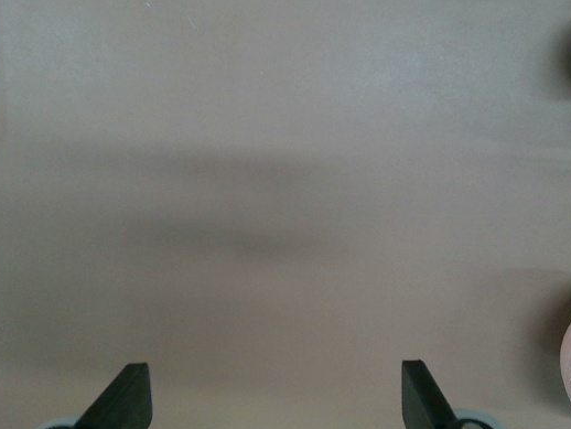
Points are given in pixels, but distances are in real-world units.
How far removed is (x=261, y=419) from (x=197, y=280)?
0.222m

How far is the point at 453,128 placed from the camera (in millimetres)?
480

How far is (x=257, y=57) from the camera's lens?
490 mm

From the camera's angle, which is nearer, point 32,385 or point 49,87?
point 49,87

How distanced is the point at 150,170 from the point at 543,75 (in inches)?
18.57

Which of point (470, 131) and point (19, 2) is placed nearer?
point (470, 131)

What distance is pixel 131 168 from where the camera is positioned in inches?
21.30

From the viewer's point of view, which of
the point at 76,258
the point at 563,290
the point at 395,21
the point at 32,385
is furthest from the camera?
the point at 32,385

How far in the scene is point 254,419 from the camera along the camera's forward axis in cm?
60.5

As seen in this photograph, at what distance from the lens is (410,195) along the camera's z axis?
19.84 inches

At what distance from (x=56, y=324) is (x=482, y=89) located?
0.632m

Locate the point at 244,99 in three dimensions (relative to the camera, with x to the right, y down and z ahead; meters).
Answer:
(-0.048, -0.135, 0.503)

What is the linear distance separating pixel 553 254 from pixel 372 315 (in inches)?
9.19

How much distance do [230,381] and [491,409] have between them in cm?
35.4

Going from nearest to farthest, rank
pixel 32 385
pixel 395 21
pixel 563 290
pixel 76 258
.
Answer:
pixel 395 21, pixel 563 290, pixel 76 258, pixel 32 385

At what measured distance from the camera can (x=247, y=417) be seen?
60.5 cm

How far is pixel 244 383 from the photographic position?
0.593 m

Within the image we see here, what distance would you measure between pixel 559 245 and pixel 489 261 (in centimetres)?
8.3

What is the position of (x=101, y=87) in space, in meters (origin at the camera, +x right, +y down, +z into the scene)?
(-0.221, -0.153, 0.522)

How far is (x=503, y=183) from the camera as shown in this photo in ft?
1.597

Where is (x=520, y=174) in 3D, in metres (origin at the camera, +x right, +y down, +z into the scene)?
(0.274, -0.046, 0.482)

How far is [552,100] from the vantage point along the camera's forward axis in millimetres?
459

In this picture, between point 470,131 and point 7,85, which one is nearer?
point 470,131
